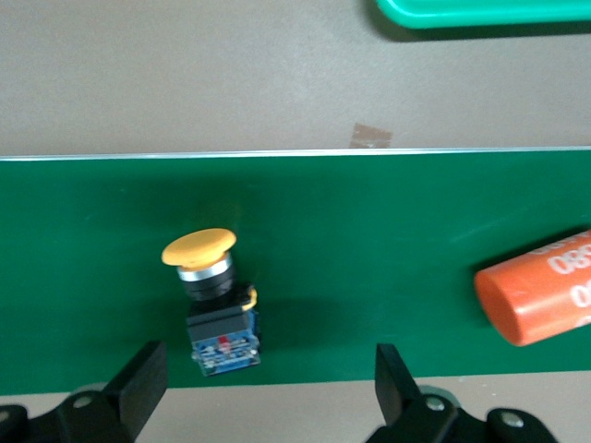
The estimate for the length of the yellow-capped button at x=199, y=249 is 4.0 centimetres.
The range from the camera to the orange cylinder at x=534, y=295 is 19.0 centimetres.
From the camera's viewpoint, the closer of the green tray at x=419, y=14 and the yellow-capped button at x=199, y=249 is the yellow-capped button.
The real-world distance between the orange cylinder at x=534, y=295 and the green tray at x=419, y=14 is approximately 18.0 centimetres.
